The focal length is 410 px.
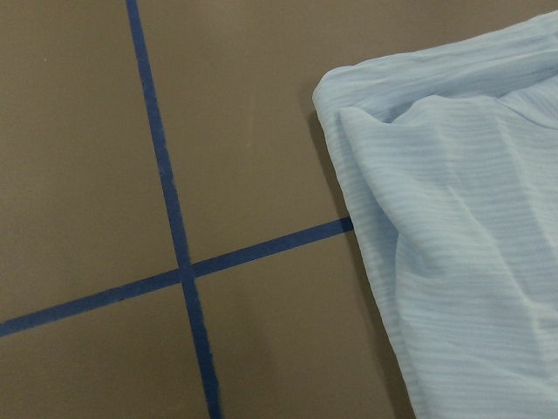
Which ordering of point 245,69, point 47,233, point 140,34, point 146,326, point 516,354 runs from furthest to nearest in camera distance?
point 140,34 > point 245,69 > point 47,233 > point 146,326 > point 516,354

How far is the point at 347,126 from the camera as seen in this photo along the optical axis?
28.6cm

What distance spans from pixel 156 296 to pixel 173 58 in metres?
0.196

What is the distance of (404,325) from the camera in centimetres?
24.8

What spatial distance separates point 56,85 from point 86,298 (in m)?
0.186

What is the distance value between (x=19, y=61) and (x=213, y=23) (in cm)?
17.4

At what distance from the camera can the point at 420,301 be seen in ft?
0.826

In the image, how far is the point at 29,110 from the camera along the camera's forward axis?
33.6cm

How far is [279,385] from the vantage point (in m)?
0.249

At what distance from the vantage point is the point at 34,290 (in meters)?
0.284

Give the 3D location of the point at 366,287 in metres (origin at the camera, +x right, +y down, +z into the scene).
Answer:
(0.056, 0.049, 0.263)

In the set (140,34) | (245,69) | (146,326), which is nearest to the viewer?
(146,326)

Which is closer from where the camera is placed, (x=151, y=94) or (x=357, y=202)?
(x=357, y=202)

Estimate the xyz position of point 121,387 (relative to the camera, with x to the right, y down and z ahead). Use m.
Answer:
(-0.101, 0.112, 0.258)

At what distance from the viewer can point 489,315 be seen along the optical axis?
247 mm

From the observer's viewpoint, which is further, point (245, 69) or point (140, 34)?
point (140, 34)

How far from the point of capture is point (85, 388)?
10.23 inches

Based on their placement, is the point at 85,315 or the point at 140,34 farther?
the point at 140,34

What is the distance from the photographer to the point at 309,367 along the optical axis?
25.1cm

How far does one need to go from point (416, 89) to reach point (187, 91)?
177 mm

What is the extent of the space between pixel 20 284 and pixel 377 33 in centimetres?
33.1

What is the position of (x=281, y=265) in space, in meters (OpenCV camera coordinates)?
(0.001, 0.036, 0.273)

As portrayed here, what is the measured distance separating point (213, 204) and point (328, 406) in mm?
152
